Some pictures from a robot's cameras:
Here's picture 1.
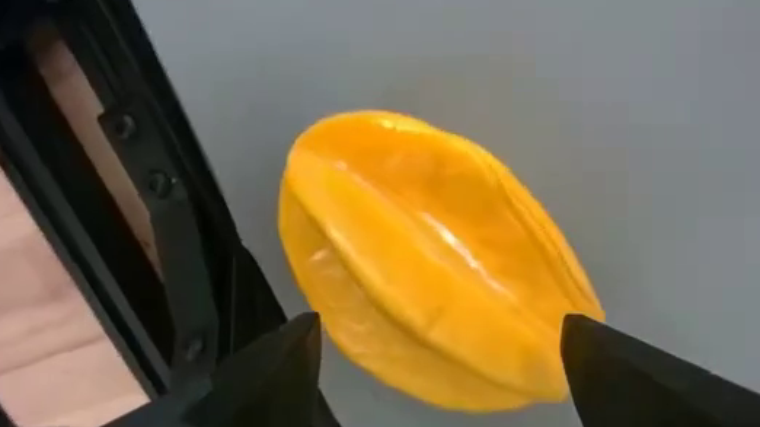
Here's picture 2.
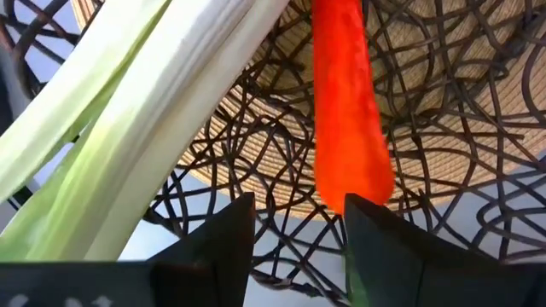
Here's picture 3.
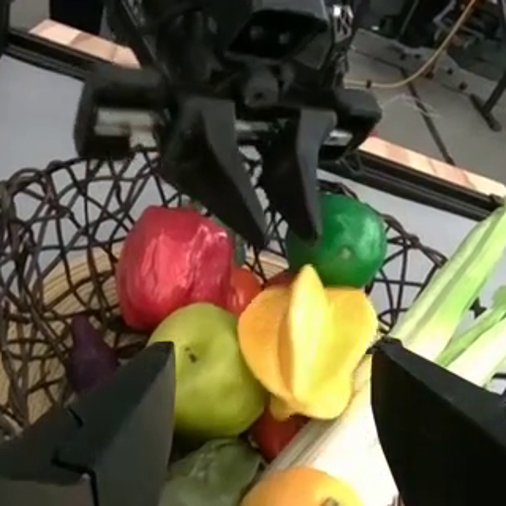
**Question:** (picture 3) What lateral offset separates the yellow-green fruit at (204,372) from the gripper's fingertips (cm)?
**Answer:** left: 2.6

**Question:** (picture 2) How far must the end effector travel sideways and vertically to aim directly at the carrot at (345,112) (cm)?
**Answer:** right: 2.5 and up: 2.9

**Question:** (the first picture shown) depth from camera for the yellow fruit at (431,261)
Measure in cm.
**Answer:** 11.7

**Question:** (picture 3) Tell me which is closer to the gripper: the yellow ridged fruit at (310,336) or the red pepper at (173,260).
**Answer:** yellow ridged fruit

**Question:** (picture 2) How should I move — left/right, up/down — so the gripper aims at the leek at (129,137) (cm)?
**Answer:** left: 6.4 and up: 2.7

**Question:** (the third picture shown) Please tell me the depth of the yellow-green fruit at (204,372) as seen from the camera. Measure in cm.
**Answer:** 26.2

